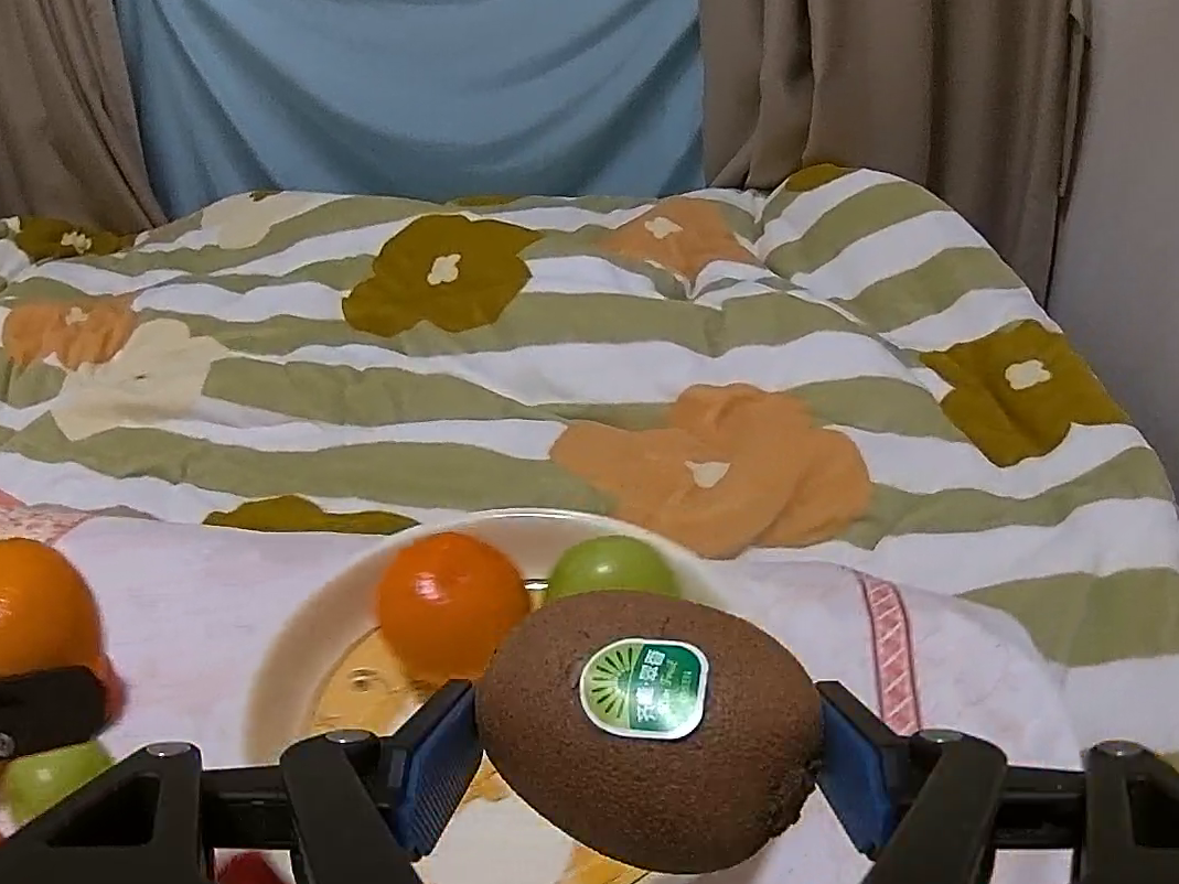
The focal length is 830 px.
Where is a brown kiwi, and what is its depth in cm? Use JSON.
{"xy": [649, 734], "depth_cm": 11.5}
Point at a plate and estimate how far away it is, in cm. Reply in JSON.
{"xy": [285, 696], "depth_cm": 30.0}
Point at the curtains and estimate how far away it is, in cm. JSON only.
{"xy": [880, 12], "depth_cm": 101.0}
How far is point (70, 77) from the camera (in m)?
1.142
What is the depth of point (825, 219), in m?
1.061
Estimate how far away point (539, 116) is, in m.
1.391
